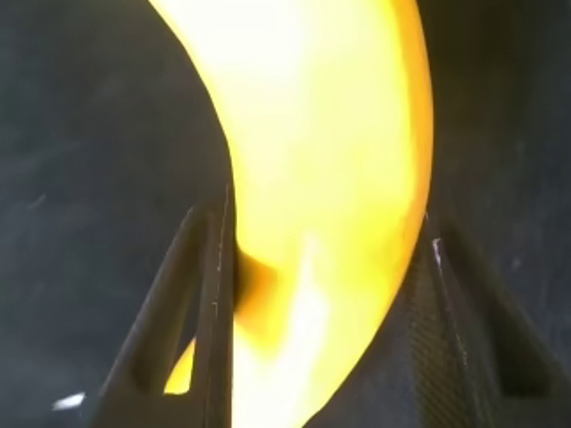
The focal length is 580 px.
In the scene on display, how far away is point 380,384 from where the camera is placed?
0.188 metres

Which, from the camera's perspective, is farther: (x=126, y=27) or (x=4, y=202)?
(x=4, y=202)

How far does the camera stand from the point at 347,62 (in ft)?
0.274

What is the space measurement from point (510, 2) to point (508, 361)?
7.3cm

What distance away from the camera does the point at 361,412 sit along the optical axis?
0.198 metres

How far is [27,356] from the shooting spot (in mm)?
210

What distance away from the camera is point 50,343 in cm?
20.4

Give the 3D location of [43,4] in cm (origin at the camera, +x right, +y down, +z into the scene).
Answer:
(-5.5, -4.8, 13.2)

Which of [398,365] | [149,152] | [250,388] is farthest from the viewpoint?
[398,365]

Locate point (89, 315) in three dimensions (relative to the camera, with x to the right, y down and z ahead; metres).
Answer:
(-0.066, 0.034, 0.192)

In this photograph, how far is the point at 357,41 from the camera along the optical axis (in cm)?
8.3

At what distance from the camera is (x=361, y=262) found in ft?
0.333

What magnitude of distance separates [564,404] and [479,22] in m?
0.079

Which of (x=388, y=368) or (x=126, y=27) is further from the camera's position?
(x=388, y=368)

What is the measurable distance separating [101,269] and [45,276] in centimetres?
2.1

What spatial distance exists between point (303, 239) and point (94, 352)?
134 mm

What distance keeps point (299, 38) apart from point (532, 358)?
0.184ft

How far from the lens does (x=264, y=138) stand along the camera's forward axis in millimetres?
93

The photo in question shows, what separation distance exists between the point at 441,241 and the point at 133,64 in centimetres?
8.3

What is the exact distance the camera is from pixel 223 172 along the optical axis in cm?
15.1

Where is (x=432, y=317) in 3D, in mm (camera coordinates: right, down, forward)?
(25, 18, 99)

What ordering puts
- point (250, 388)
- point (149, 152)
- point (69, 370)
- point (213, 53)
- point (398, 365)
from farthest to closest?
point (69, 370) → point (398, 365) → point (149, 152) → point (250, 388) → point (213, 53)

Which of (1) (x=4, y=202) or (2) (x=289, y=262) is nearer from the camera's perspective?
(2) (x=289, y=262)
